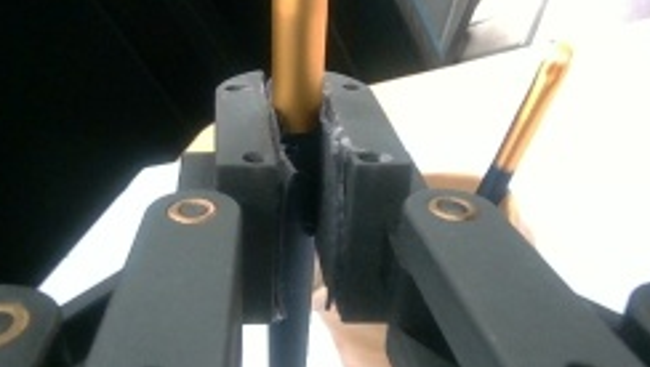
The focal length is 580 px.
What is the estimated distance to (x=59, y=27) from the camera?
1.25 m

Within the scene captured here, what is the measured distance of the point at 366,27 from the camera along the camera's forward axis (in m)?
1.51

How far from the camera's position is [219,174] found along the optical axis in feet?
0.27

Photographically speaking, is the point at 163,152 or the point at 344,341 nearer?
the point at 344,341

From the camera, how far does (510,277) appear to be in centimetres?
6.7

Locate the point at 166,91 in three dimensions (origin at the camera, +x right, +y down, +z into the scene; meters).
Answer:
(-0.426, -0.247, 1.507)

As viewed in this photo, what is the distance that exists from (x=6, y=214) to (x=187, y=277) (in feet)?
4.12

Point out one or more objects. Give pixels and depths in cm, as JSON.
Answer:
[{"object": "gold ferrule", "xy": [528, 126], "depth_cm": 18.1}]

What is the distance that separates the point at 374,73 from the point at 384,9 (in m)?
0.17

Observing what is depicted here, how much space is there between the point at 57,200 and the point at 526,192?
45.79 inches

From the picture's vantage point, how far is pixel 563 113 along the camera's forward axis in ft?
1.11

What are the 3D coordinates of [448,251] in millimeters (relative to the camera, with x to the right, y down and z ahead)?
(14, 8, 71)

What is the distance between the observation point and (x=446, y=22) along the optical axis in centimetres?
188.9

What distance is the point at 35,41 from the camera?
1.20 meters

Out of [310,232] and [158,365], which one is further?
[310,232]

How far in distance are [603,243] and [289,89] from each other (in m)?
0.20

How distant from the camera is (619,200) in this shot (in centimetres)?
27.5
